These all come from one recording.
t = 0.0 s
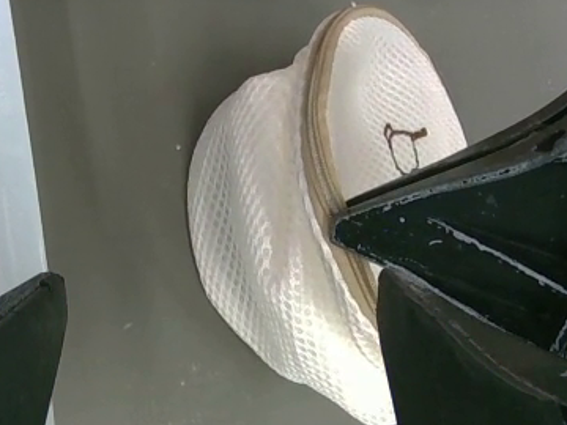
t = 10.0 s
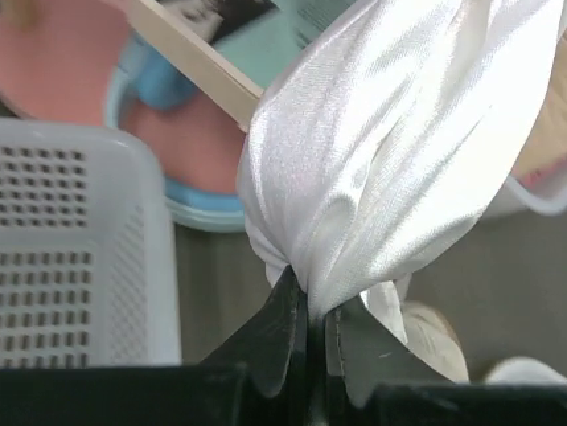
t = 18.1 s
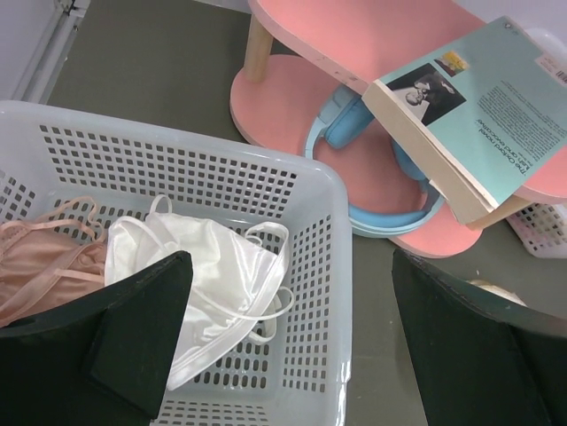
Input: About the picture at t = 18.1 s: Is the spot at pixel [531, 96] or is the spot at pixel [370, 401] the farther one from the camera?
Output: The spot at pixel [370, 401].
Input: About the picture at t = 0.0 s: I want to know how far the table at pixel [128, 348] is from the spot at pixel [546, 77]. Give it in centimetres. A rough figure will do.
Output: 37 centimetres.
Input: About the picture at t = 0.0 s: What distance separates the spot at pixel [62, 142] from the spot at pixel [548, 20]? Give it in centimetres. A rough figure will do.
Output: 39 centimetres.
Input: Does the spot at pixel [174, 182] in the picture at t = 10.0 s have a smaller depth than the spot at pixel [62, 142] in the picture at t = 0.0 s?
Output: No.
